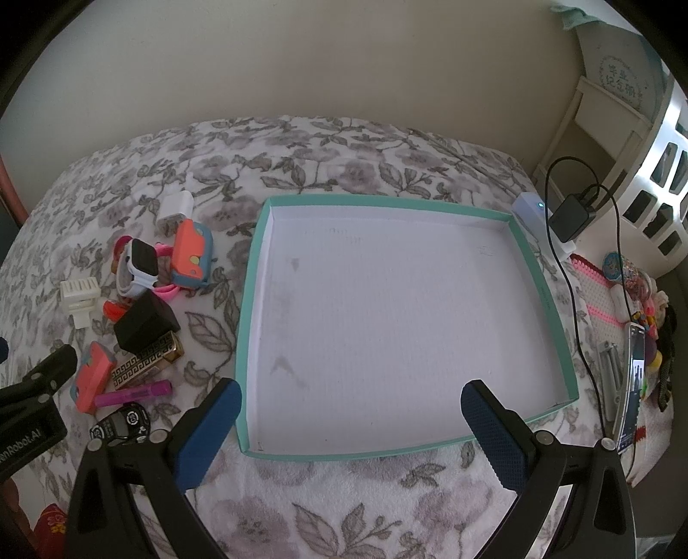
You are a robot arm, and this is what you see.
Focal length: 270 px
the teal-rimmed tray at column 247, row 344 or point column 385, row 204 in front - The teal-rimmed tray at column 247, row 344.
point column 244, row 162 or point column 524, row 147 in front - Point column 244, row 162.
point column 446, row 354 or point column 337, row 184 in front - Point column 446, row 354.
